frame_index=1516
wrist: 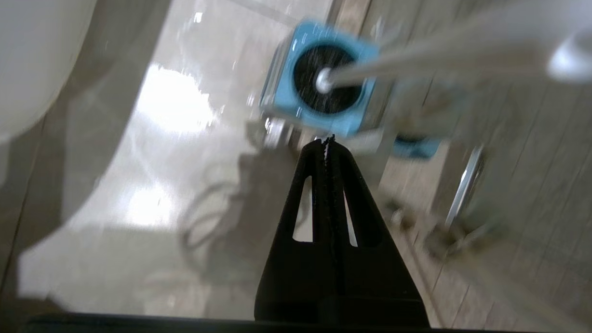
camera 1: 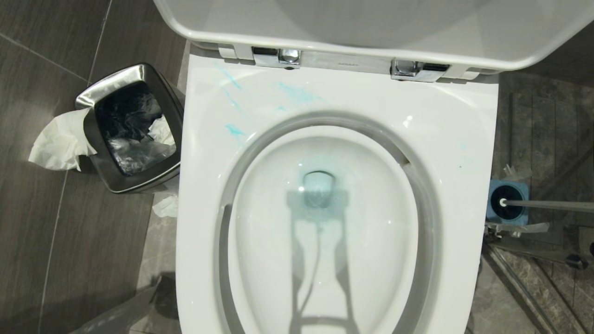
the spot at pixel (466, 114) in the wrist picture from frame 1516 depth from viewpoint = 56.0 centimetres
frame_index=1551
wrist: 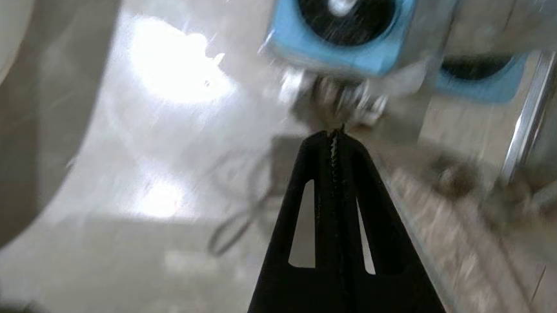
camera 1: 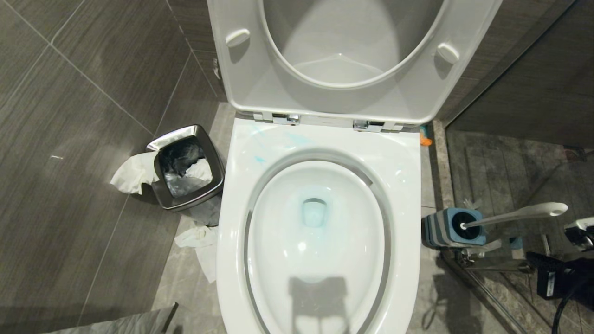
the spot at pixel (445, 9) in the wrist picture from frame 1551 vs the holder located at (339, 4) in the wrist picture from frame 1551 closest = the holder located at (339, 4) in the wrist picture from frame 1551
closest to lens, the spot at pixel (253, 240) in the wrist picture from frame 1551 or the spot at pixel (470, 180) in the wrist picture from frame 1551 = the spot at pixel (470, 180) in the wrist picture from frame 1551
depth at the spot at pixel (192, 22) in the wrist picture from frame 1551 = 47.7 centimetres
